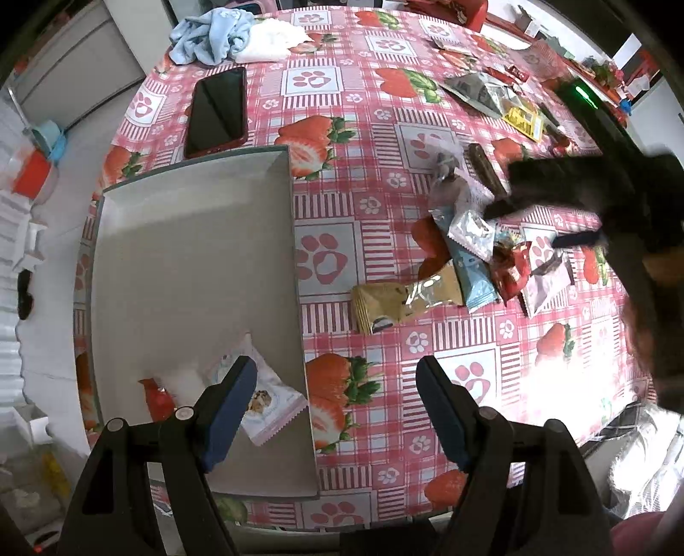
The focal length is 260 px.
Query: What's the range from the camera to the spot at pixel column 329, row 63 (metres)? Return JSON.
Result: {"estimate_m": 0.265}
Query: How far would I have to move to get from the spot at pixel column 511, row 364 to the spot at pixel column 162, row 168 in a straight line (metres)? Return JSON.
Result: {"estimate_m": 0.390}
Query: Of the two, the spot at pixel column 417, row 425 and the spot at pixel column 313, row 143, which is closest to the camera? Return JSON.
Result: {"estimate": "spot at pixel column 417, row 425"}
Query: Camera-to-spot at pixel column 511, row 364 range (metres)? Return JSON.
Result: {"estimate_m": 0.212}
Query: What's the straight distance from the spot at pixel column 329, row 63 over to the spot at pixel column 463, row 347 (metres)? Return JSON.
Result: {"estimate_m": 0.389}
